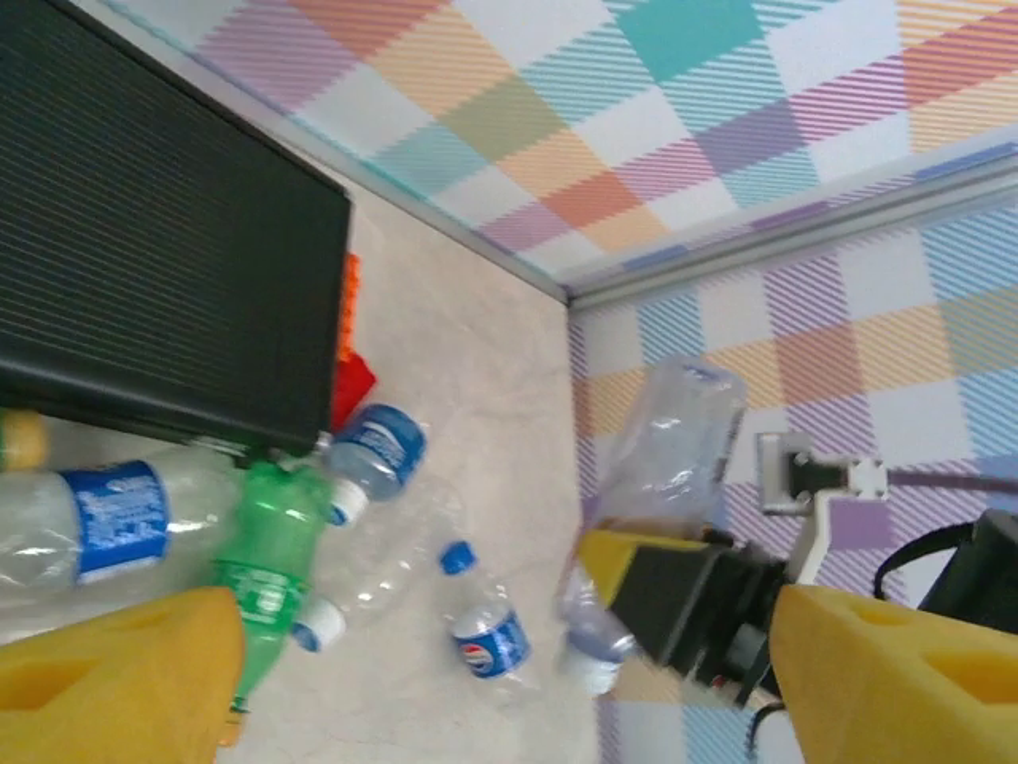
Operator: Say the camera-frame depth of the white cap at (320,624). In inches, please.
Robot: 15.7 inches.
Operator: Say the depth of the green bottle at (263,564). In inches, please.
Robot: 14.2 inches.
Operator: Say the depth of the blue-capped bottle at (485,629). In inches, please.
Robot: 20.9 inches.
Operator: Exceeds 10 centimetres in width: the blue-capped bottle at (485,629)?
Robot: No.
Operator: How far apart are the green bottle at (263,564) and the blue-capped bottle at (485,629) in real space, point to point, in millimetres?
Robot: 235 millimetres.
